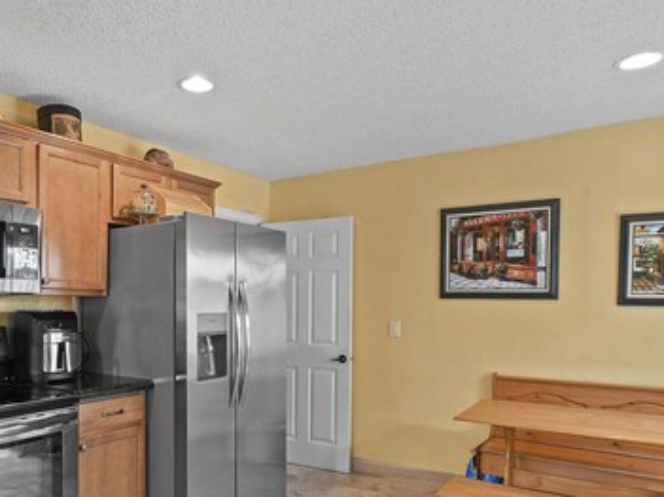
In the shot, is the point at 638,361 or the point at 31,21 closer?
the point at 31,21

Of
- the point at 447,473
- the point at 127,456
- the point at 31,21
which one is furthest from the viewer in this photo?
the point at 447,473

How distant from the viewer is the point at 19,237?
2.37 meters

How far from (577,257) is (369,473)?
2213mm

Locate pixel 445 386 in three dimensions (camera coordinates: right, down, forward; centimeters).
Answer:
(83, 106, 418)

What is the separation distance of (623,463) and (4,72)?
161 inches

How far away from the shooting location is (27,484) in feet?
6.55

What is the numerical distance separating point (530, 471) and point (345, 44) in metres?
2.72

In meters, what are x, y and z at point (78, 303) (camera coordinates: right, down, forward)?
(-1.53, 0.33, 2.99)

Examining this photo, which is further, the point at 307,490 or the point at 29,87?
the point at 307,490

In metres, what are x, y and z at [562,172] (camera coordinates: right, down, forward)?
(1.49, -0.48, 4.01)

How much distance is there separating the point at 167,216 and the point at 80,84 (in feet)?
2.91

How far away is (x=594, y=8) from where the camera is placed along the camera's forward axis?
2.42m

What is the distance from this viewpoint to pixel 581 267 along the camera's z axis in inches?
154

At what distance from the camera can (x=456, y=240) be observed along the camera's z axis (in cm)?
428

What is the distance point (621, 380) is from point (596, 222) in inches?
40.6

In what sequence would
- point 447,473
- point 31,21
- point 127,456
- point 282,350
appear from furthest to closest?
point 447,473
point 282,350
point 127,456
point 31,21

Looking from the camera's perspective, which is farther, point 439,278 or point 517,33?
point 439,278

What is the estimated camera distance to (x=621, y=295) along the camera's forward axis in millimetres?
3765

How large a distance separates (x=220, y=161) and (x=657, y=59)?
280cm

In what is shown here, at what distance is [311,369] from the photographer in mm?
4561

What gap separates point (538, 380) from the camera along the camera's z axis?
12.6ft

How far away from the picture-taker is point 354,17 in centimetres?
232
